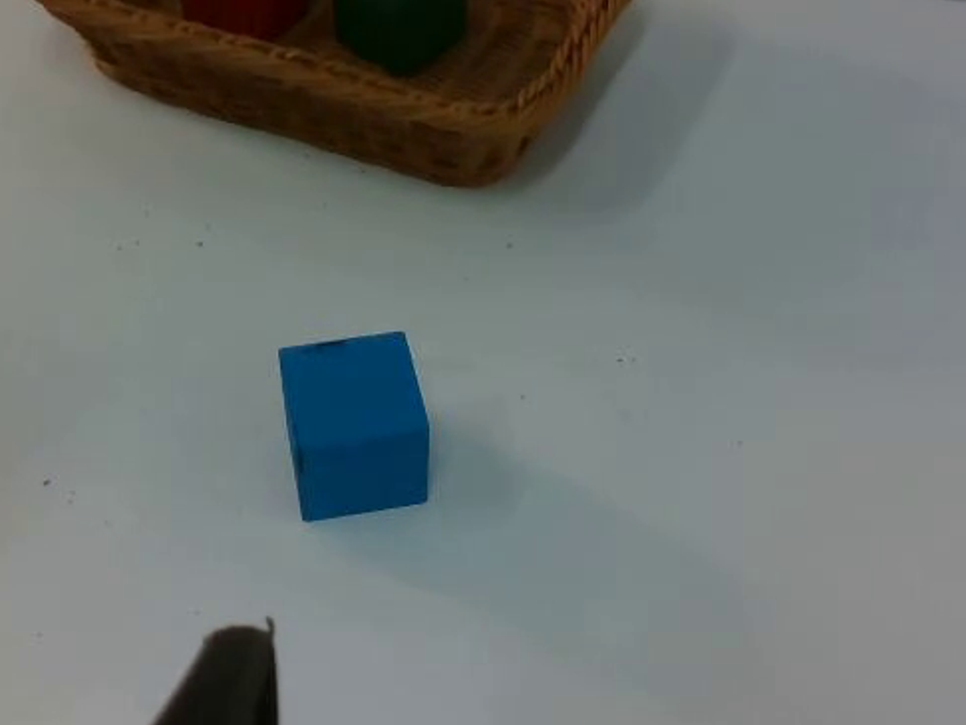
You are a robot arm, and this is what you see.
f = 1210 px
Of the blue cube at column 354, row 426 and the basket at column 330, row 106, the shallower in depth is the blue cube.
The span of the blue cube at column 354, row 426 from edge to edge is 5 centimetres.
